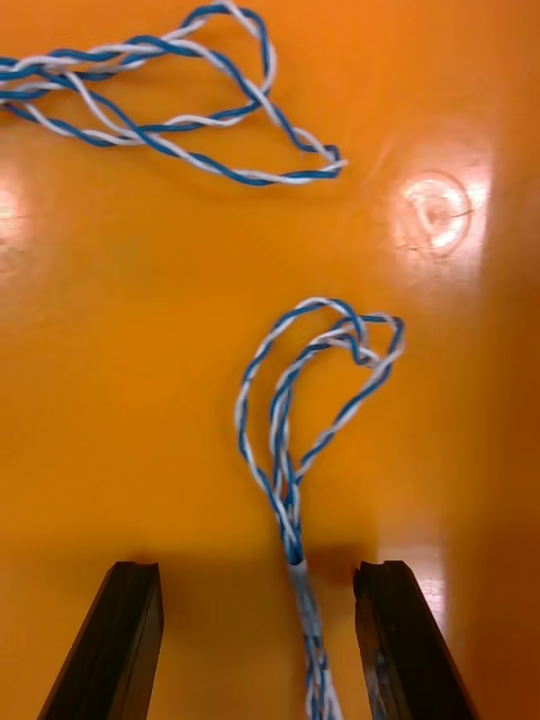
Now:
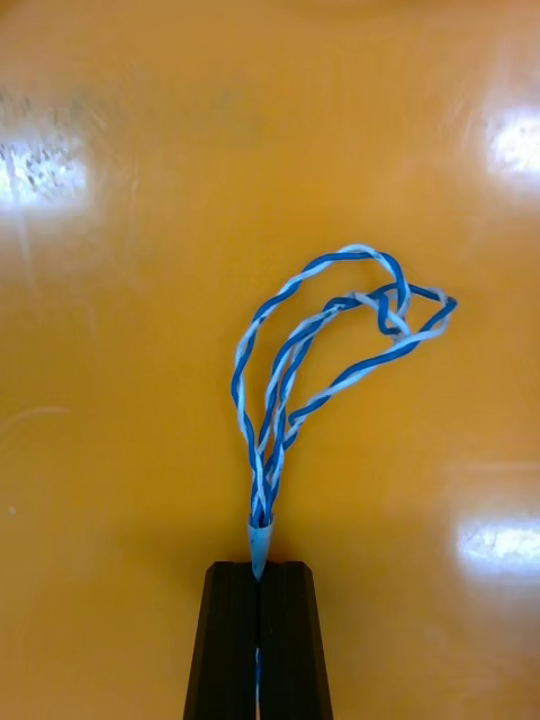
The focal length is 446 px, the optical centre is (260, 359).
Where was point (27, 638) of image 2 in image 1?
out of view
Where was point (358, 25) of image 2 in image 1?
[233, 210]
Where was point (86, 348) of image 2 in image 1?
out of view
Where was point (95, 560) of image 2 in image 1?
out of view
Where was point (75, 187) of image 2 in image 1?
out of view
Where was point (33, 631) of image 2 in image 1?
out of view
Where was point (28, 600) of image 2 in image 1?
out of view
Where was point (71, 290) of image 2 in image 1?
out of view
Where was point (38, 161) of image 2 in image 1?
out of view
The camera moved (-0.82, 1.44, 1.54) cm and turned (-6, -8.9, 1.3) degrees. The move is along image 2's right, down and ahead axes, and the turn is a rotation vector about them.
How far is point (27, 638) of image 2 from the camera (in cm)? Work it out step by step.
Match in image 1: out of view, so can't triangulate
Depth by eye ≈ 11.2 cm
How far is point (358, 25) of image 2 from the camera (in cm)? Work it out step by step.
Match in image 1: (233, 210)
Lens distortion: too large to triangulate
Depth by eye ≈ 7.1 cm
